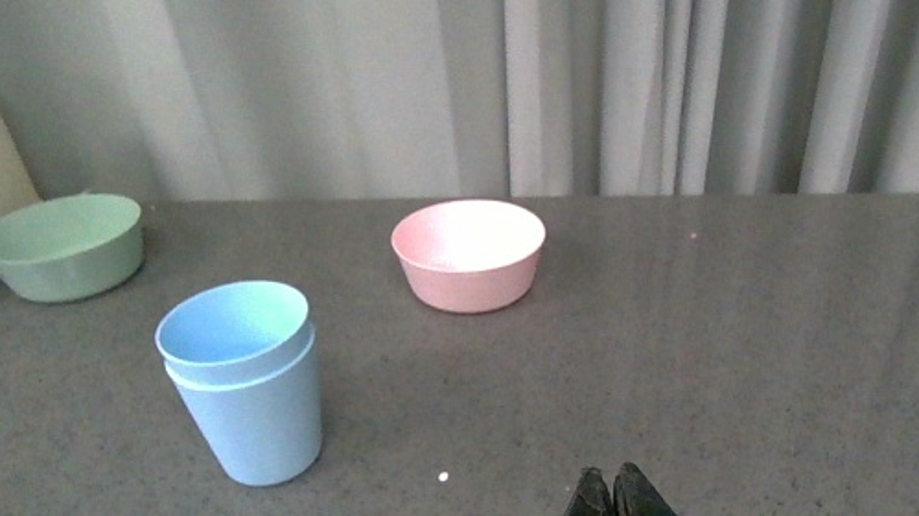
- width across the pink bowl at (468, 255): 11.2 centimeters
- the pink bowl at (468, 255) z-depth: 62.9 centimeters
